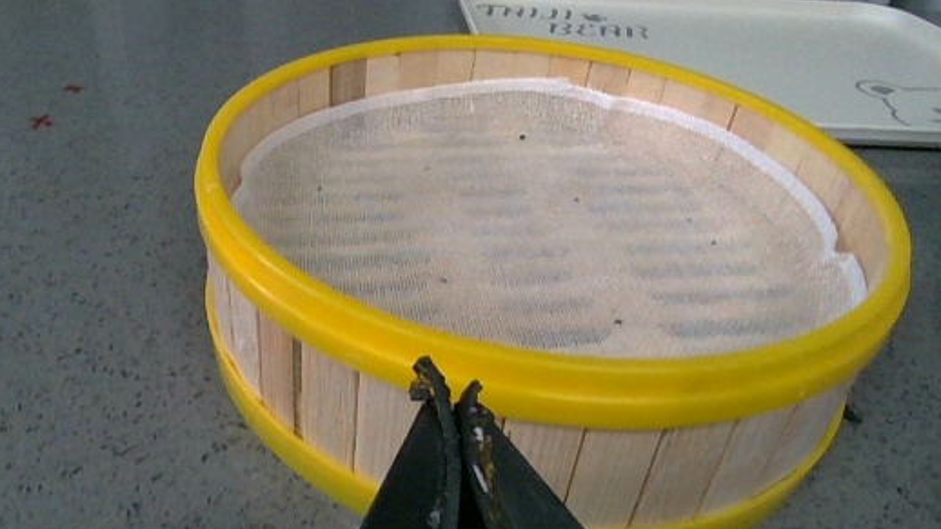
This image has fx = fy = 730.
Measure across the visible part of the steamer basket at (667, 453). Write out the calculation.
True size ≈ 16.9 cm
Edges: (200, 223), (868, 358)
Size in pixels = √((868 - 200)² + (358 - 223)²) = 682 px
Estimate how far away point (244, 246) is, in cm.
18.1
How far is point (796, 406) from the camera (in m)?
0.166
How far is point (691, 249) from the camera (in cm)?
26.0
